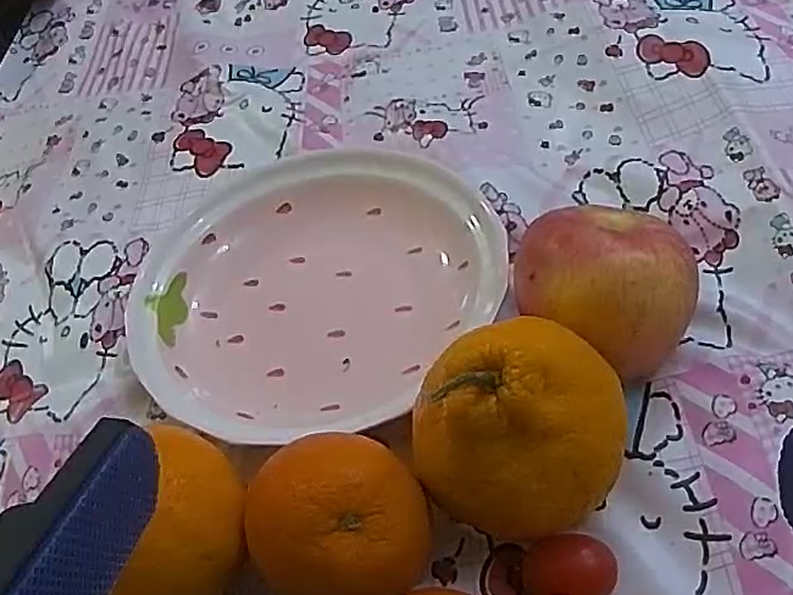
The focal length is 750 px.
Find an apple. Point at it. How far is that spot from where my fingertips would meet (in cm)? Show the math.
Where the fingertips would meet: pixel (476, 416), depth ≈ 12.9 cm
Apple: pixel (611, 276), depth ≈ 29.8 cm
Forward = object depth − fingertip depth = 29.8 − 12.9 = 16.9 cm
Right of the fingertips ≈ 5.6 cm
Down from the fingertips ≈ -1.0 cm
Straight-line distance = √(forward² + right² + down²) = √(16.9² + 5.6² + (-1.0)²) = 17.8 cm
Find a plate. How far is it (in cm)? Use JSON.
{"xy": [306, 304], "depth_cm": 39.0}
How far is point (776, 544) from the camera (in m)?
0.25
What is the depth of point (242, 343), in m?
0.37
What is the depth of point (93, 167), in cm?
48.7
